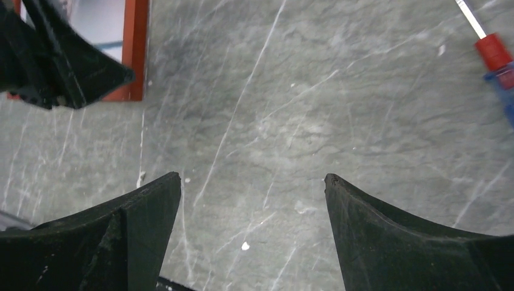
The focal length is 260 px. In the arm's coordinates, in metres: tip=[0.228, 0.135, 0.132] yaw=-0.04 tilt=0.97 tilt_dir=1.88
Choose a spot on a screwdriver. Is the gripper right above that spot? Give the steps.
Screwdriver: pixel (497, 57)
Where the gripper would land: (312, 165)
Error right in the image ≈ 0.139 m
Error up in the image ≈ 0.082 m
Image right, in the arm's axes = (cos(yaw), sin(yaw)) = (cos(-0.04), sin(-0.04)) = (0.999, -0.040)
Image up, in the arm's axes = (-sin(yaw), cos(yaw)) = (0.040, 0.999)
Move = error right · image right + error up · image up = 0.139 · (0.999, -0.040) + 0.082 · (0.040, 0.999) = (0.142, 0.076) m
New position = tip + move = (0.228, 0.135) + (0.142, 0.076) = (0.370, 0.211) m
Length of the move = √(0.142² + 0.076²) = 0.161 m
Lined up (within 0.02 m)? 0.161 ≥ 0.02, so no
